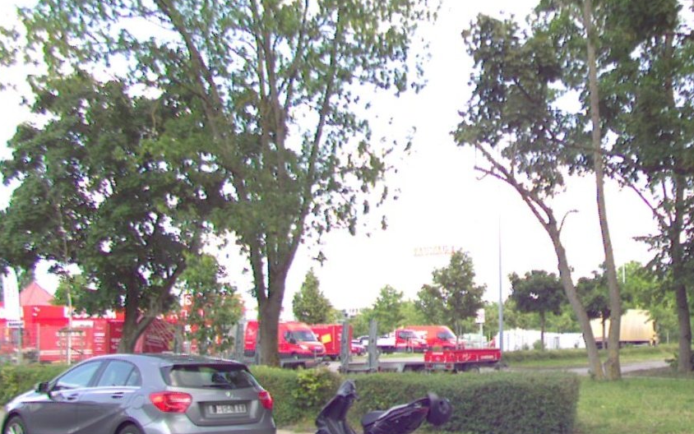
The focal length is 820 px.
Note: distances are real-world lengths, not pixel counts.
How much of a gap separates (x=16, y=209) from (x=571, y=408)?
2291cm

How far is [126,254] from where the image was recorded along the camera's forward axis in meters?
28.9

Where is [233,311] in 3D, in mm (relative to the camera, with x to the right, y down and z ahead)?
(-2891, 2406, 22009)

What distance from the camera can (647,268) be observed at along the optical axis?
26.9 meters

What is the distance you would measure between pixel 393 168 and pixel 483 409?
18.5 m

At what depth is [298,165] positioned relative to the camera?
25488 mm

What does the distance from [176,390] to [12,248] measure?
76.7 ft

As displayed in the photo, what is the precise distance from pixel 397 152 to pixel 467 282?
1396 centimetres

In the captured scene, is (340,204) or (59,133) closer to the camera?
(340,204)

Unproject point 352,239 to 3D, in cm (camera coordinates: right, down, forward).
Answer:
(26, 77, 2824)

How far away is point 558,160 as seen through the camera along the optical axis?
1193 inches

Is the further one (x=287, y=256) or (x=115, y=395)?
(x=287, y=256)

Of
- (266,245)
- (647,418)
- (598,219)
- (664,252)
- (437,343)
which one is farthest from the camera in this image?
(437,343)

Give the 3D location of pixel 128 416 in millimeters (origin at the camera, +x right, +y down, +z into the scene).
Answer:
(-2373, 2165, 9417)

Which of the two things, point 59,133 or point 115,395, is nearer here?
point 115,395

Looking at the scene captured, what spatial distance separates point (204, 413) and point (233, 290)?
13.1m

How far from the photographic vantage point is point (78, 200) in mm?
29405

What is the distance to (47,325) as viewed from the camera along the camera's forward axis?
5660 cm

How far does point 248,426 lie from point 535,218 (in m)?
16.3

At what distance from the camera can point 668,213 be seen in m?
26.2

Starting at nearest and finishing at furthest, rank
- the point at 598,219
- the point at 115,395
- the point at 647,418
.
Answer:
the point at 115,395, the point at 647,418, the point at 598,219

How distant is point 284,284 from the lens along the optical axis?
25.7 metres

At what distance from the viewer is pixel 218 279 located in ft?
75.0
